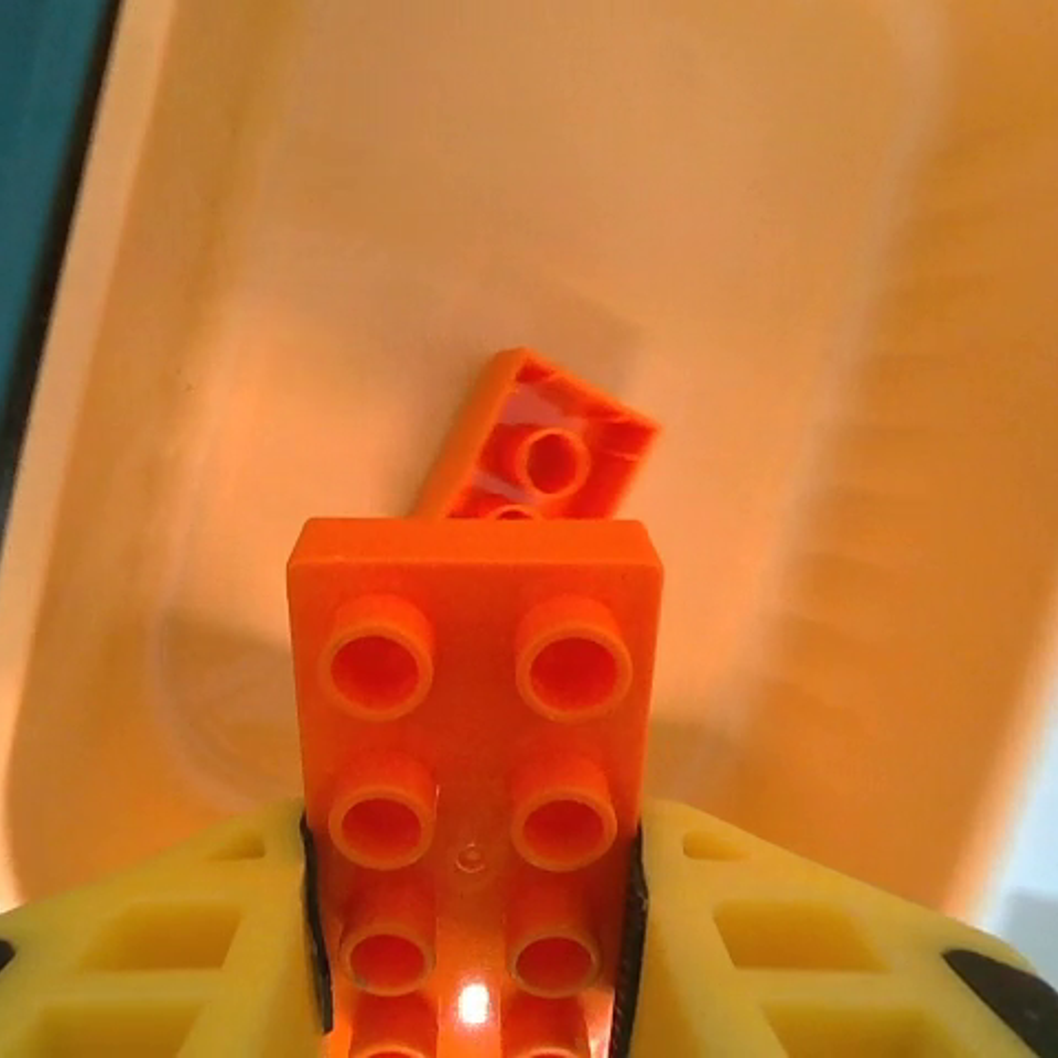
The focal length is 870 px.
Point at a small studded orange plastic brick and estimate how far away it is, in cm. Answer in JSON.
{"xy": [474, 655], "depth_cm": 7.4}
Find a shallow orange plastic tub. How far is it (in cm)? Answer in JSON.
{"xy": [847, 236], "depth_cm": 19.2}
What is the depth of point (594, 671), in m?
0.073
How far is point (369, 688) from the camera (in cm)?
7.3
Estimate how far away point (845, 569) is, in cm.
19.1
